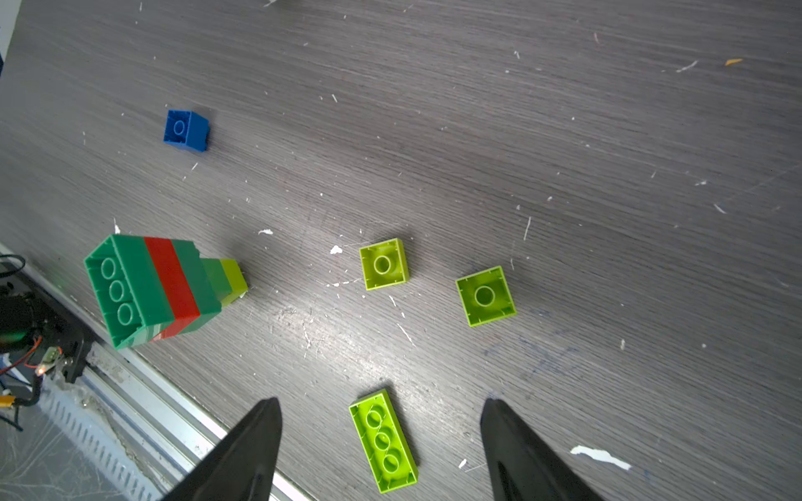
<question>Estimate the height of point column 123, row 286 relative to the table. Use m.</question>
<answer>Its height is 0.096 m.</answer>
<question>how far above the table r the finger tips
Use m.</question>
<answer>I'd estimate 0.132 m.</answer>
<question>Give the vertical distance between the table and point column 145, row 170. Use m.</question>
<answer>Its height is 0.000 m.</answer>
